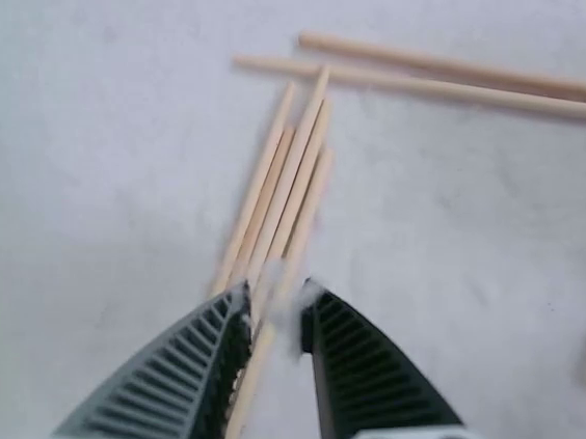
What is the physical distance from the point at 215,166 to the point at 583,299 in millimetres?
155

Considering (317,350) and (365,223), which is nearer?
(317,350)

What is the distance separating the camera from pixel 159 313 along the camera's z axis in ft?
0.636

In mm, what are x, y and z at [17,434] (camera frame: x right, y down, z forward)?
(-114, 89, 191)

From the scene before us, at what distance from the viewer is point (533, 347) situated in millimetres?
185

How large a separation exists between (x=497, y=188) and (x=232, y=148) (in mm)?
110

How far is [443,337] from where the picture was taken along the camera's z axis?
0.187 meters

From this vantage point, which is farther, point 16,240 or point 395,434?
point 16,240

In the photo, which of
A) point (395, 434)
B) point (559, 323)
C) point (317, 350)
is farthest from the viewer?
point (559, 323)

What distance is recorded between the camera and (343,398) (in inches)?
3.55

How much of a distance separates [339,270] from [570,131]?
10.9cm

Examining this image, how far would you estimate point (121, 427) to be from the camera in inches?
3.15

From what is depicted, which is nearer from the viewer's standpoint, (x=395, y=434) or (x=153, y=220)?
(x=395, y=434)

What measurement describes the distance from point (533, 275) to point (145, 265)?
156 millimetres

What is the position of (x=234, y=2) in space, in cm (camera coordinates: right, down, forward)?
(-2.6, -9.6, 20.6)

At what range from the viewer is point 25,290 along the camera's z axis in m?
0.198

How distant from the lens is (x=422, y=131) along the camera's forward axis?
196 millimetres

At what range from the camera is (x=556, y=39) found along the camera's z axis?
0.645ft

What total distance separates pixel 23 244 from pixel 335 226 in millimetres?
134

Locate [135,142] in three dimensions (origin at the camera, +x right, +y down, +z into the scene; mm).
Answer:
(-69, -33, 202)

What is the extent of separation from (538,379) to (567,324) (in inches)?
0.94

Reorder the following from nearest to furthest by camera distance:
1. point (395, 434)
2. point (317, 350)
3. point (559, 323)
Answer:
1. point (395, 434)
2. point (317, 350)
3. point (559, 323)

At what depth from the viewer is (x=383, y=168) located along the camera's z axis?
195mm
